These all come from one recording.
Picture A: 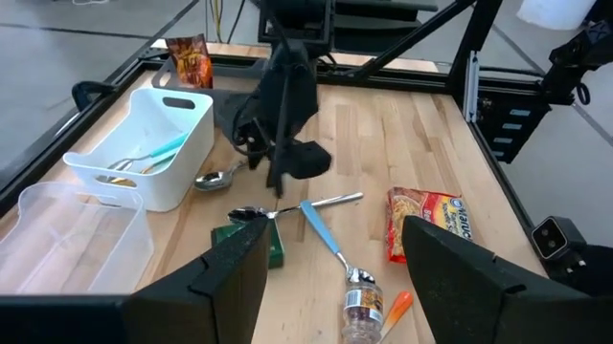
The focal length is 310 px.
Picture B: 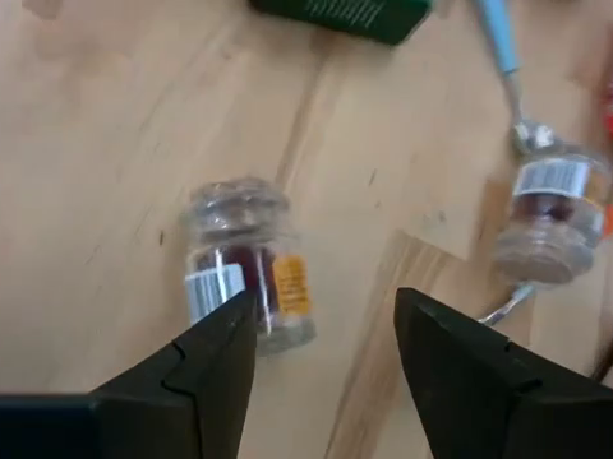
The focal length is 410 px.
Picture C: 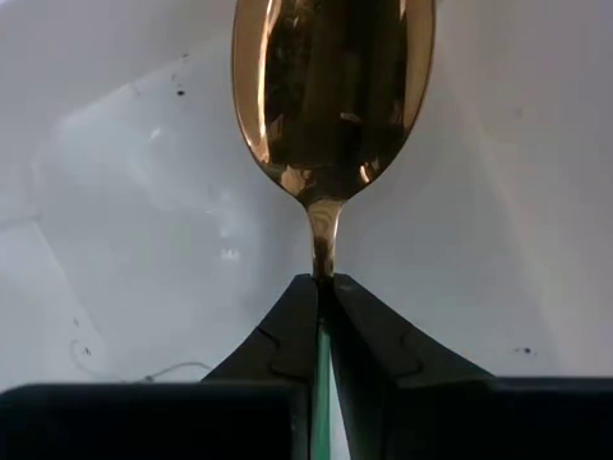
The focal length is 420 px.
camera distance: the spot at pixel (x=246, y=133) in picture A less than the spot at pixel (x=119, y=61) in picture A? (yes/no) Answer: Yes.
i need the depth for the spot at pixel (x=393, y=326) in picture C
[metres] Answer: Measured from the camera, the spot at pixel (x=393, y=326) in picture C is 0.078 m away.
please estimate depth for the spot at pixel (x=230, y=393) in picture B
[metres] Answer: Along the camera's viewing axis, the spot at pixel (x=230, y=393) in picture B is 0.075 m out.
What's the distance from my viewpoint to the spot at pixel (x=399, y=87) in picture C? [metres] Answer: The distance from the camera to the spot at pixel (x=399, y=87) in picture C is 0.098 m.
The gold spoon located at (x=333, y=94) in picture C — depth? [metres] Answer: Relative to the camera, the gold spoon located at (x=333, y=94) in picture C sits at a depth of 0.097 m.
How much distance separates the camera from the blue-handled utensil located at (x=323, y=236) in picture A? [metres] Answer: The blue-handled utensil located at (x=323, y=236) in picture A sits 0.415 m from the camera.
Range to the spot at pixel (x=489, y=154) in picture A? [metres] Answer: The camera is separated from the spot at pixel (x=489, y=154) in picture A by 0.571 m.
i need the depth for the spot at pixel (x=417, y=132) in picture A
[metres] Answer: The distance from the camera to the spot at pixel (x=417, y=132) in picture A is 0.612 m.
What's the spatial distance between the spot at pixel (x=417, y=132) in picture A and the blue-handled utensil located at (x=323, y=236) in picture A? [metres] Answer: A straight line from the spot at pixel (x=417, y=132) in picture A to the blue-handled utensil located at (x=323, y=236) in picture A would be 0.323 m long.
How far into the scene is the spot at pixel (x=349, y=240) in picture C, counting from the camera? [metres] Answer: The distance from the camera to the spot at pixel (x=349, y=240) in picture C is 0.124 m.
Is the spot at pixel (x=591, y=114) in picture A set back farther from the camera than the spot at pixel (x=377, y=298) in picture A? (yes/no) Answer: Yes.
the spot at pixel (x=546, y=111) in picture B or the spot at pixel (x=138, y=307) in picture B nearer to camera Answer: Looking at the spot at pixel (x=546, y=111) in picture B and the spot at pixel (x=138, y=307) in picture B, what sits nearer the lens is the spot at pixel (x=138, y=307) in picture B.
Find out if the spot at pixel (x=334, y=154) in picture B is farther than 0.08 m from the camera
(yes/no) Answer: Yes.
